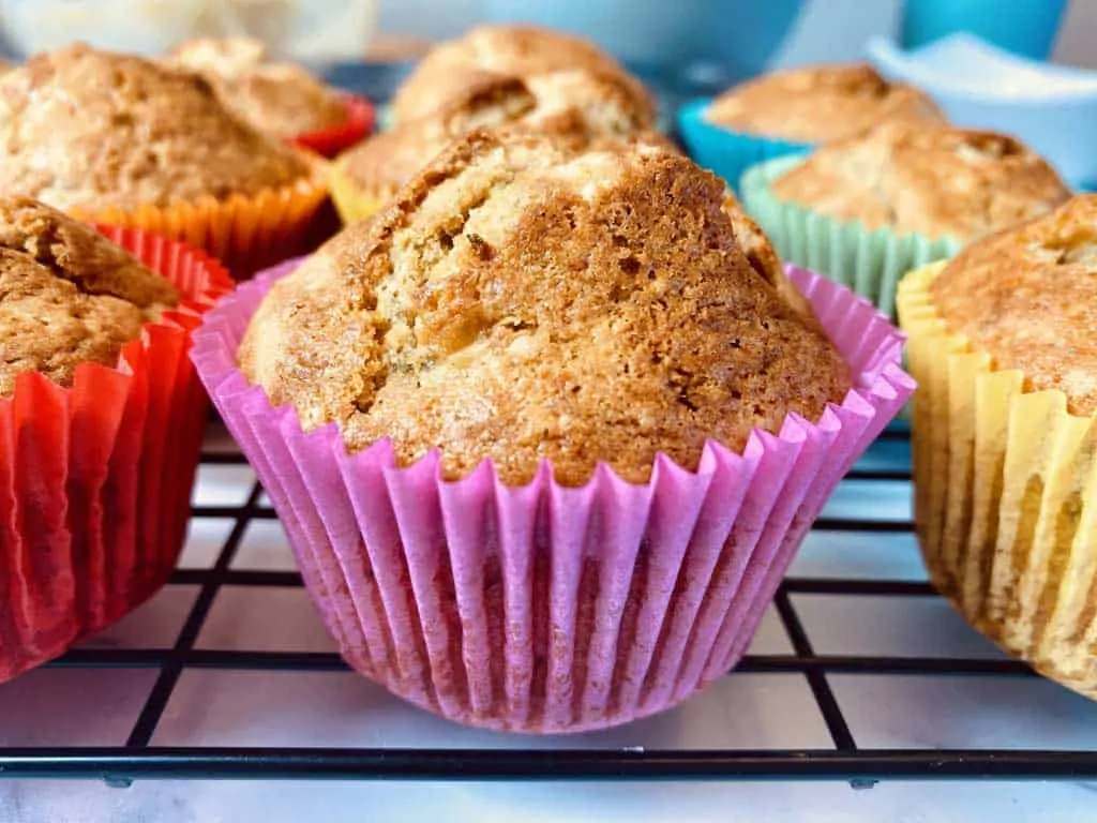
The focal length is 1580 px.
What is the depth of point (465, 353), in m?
0.170
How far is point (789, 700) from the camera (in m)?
0.190
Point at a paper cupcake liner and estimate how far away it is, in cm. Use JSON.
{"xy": [550, 544], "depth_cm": 16.3}
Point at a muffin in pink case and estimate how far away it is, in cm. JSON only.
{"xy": [550, 429], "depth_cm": 16.2}
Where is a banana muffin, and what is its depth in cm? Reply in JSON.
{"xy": [542, 319], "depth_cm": 16.9}
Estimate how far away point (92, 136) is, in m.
0.231
